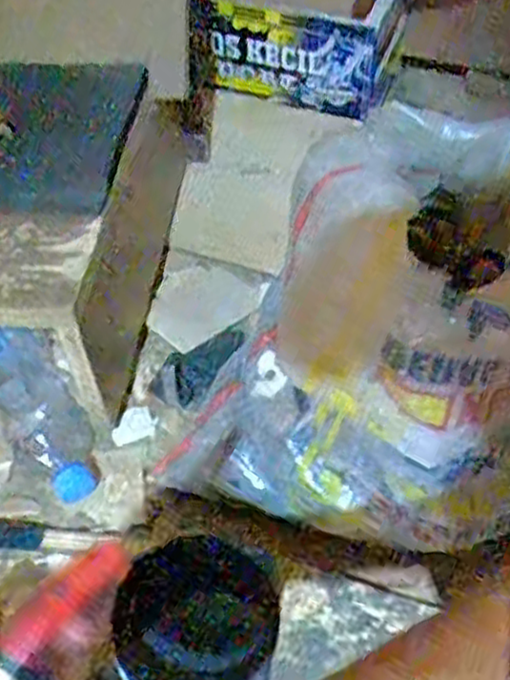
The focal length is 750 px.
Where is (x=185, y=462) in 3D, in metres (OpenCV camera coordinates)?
(-0.063, 0.111, 0.690)

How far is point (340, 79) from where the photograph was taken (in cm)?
90.2

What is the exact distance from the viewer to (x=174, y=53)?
2.627 feet

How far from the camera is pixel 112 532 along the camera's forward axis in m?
0.664

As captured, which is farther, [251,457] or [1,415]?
[1,415]

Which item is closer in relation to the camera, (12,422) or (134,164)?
(12,422)

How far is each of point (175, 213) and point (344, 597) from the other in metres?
0.478

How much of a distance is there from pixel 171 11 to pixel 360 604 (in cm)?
60.6

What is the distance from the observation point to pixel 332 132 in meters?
0.980

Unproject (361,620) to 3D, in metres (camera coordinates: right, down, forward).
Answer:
(0.088, 0.231, 0.624)

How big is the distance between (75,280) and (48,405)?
0.640 feet

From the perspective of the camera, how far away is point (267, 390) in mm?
637

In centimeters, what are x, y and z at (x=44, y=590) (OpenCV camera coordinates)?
(-17.4, 20.8, 63.5)

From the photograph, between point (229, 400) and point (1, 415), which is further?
point (1, 415)

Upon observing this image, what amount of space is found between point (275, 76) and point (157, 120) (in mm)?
185

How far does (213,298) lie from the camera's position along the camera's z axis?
2.886 ft

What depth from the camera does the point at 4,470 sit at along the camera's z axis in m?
0.716

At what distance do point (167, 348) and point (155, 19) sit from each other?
0.350 m

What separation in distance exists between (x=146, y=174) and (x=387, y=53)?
0.414m

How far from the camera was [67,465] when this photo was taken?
675mm

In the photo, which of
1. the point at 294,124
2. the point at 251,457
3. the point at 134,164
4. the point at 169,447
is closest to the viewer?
the point at 251,457

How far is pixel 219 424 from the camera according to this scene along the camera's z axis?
66.2cm

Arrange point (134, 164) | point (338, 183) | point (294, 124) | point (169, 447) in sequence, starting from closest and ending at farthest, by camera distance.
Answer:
point (338, 183) < point (169, 447) < point (134, 164) < point (294, 124)
